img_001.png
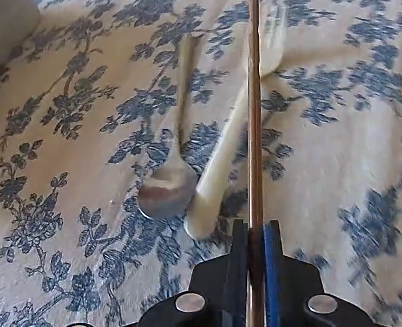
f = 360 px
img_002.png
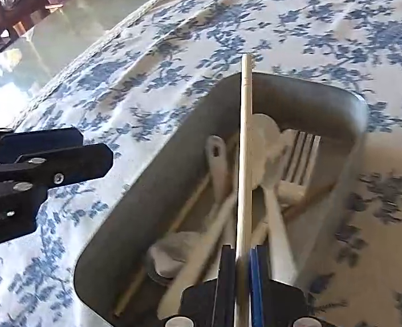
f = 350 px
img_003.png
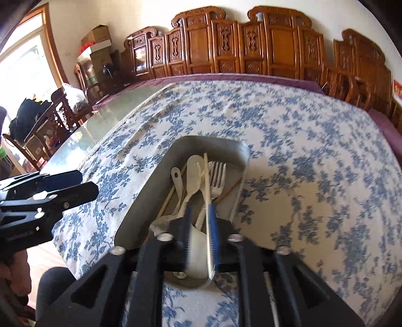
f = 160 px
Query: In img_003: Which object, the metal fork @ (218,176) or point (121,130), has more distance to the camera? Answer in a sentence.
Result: Of the metal fork @ (218,176) and point (121,130), the camera is farther from point (121,130).
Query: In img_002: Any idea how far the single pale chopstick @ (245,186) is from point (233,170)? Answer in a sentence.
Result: The real-world distance between the single pale chopstick @ (245,186) and point (233,170) is approximately 13.6 cm.
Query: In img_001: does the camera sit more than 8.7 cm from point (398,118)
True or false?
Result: True
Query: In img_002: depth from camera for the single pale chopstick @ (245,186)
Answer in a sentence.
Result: The estimated depth of the single pale chopstick @ (245,186) from the camera is 14.1 cm.
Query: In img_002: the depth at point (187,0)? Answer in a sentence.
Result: The depth of point (187,0) is 56.1 cm.
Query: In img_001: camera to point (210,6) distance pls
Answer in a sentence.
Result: Seen from the camera, point (210,6) lies at a depth of 26.1 cm.
